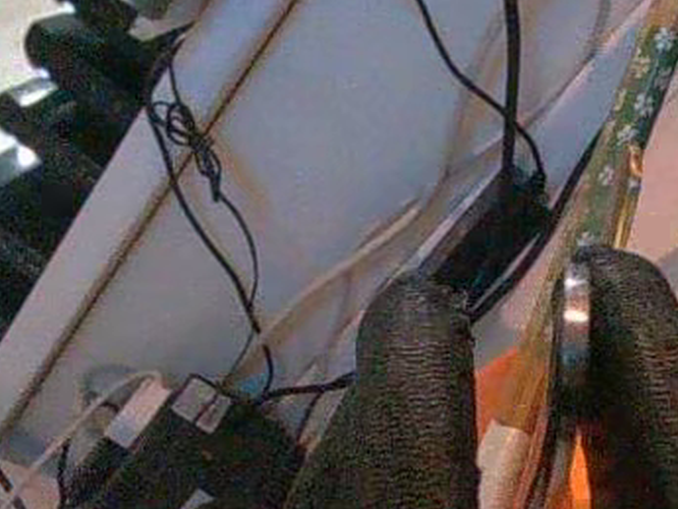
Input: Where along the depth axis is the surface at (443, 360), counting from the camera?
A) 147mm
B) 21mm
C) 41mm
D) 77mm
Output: D
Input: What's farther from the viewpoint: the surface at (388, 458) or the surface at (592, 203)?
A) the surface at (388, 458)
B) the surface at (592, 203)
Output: B
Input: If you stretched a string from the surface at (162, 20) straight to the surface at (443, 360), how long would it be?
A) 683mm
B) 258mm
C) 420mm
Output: C
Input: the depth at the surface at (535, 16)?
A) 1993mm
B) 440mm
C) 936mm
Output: B
